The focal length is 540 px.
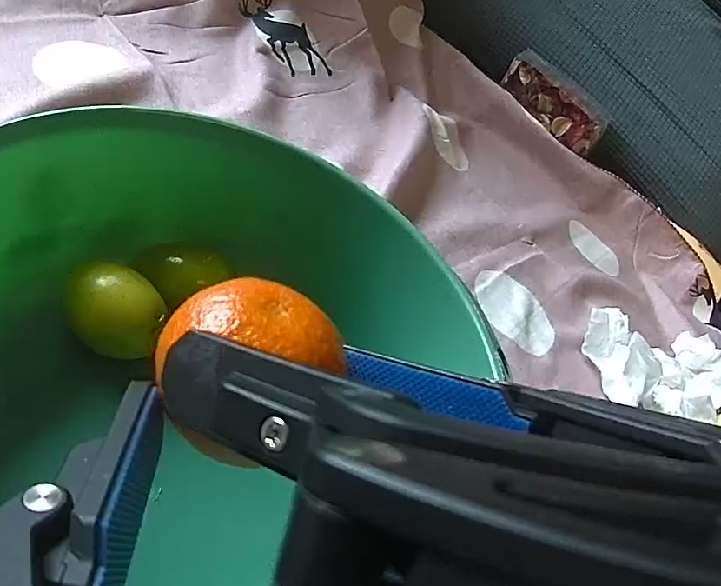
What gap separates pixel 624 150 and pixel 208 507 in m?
0.548

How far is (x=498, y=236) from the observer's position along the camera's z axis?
1.312 ft

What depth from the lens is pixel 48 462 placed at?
15.6 centimetres

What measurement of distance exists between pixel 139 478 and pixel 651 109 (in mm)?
620

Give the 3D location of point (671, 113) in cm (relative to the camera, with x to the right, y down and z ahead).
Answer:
(36.6, -19.3, 51.2)

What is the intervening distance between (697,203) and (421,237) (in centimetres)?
47.9

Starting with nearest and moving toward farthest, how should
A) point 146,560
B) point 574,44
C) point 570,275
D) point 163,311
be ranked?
point 146,560 < point 163,311 < point 570,275 < point 574,44

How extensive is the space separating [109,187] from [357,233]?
0.333 feet

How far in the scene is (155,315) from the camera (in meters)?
0.183

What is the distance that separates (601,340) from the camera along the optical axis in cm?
34.8

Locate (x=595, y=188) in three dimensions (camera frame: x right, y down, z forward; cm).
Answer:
(25.3, -10.5, 51.9)

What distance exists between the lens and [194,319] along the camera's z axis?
11.0 centimetres

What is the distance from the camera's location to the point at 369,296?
211 millimetres

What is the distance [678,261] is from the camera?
0.498 meters

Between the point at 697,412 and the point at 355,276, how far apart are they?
0.306 meters

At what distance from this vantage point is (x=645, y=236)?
20.18 inches

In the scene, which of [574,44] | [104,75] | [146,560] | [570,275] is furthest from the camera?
[574,44]

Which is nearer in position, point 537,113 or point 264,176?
point 264,176

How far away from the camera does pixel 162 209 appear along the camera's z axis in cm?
21.0

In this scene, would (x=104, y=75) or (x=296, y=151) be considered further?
(x=104, y=75)

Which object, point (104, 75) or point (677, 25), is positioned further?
point (677, 25)

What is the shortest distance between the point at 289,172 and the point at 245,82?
0.202 metres

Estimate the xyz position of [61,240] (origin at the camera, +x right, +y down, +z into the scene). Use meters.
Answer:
(-0.123, -0.021, 0.195)
